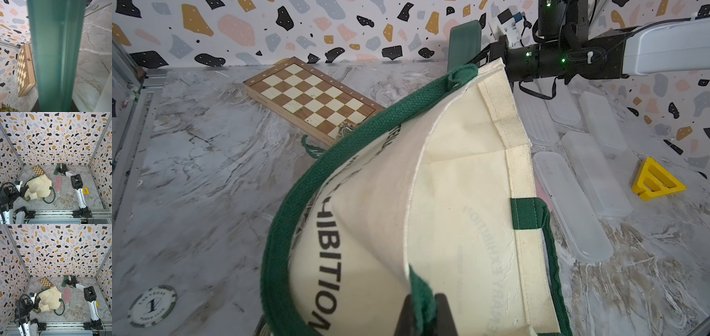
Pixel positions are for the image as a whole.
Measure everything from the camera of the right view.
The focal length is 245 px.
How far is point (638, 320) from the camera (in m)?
0.378
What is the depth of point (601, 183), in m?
0.515
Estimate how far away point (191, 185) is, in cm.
35.4
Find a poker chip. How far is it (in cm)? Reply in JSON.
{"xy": [152, 305], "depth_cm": 27.2}
